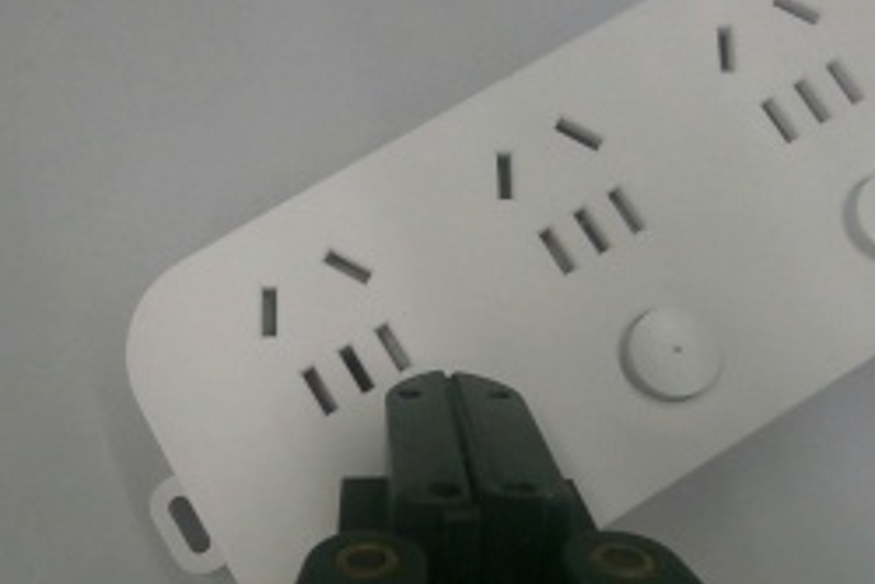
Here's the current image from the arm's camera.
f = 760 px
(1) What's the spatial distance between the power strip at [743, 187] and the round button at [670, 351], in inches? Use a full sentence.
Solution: Measured in 3D, the distance from the power strip at [743, 187] to the round button at [670, 351] is 1.2 inches.
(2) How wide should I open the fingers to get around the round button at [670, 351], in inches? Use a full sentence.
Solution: The estimated width of the round button at [670, 351] is 0.6 inches.
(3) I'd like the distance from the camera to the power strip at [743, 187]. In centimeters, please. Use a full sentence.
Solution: In camera coordinates, the power strip at [743, 187] has a depth of 11.8 centimeters.
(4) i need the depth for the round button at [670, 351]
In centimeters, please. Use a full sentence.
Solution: The estimated depth of the round button at [670, 351] from the camera is 11.3 centimeters.
